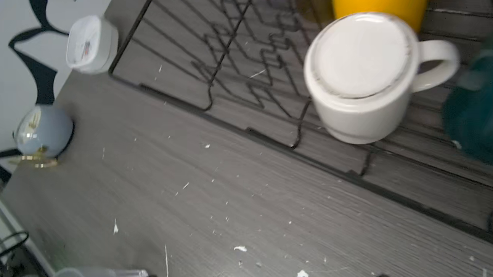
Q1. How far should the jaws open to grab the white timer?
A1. Best guess: 10.4cm.

